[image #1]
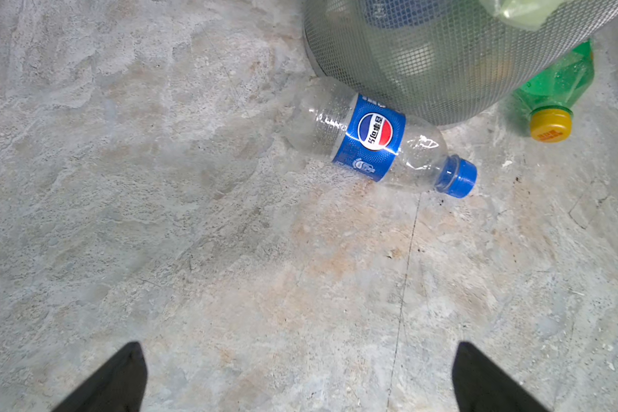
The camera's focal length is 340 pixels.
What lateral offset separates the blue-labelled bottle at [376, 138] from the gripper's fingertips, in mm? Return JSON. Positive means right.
{"right_mm": 62}
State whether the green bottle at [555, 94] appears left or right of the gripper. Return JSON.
{"answer": "right"}
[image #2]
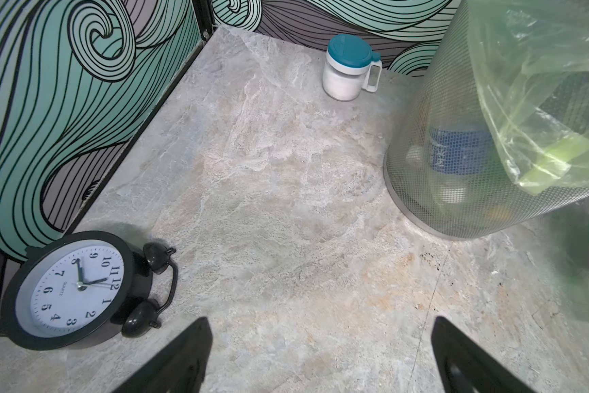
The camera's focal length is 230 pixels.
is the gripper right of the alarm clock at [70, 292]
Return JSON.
{"answer": true}
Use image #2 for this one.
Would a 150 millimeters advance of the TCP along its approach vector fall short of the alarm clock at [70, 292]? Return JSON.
{"answer": false}
